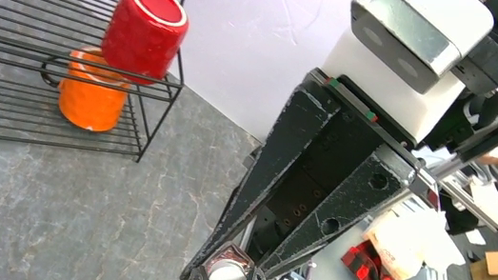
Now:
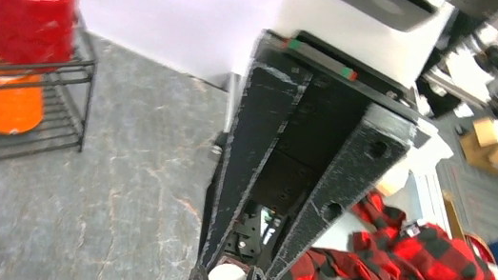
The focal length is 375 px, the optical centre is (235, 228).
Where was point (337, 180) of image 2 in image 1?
moved
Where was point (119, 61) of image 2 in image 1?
[188, 101]
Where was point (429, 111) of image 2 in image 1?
[446, 225]
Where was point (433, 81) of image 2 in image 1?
[455, 196]
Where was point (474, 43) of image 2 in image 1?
[495, 171]
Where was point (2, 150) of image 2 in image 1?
[74, 141]
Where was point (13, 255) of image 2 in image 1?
[56, 229]
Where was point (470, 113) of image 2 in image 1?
[483, 242]
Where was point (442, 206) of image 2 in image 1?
out of view
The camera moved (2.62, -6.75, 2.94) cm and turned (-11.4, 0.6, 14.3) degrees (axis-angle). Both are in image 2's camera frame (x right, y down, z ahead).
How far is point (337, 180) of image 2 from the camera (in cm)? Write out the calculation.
In image 1: it moved, so can't triangulate
Estimated depth ~ 15.1 cm
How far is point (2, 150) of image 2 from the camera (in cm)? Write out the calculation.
In image 1: (74, 141)
Lens distortion: small
Corrected for the turn = (74, 141) rotated by (11.4, -0.6, -14.3) degrees = (33, 105)
Disparity in y = 105 - 150 = -45 px
Pixels from centre = 105 - 228 = -123 px
Depth = (focal length * move down - pixels from centre * move ahead) / disparity = (375 * (-6.75) - (-123) * 2.94) / (-45) = (-2531.25 - (-361.62)) / (-45) = -2169.63 / (-45) = 48.2 cm
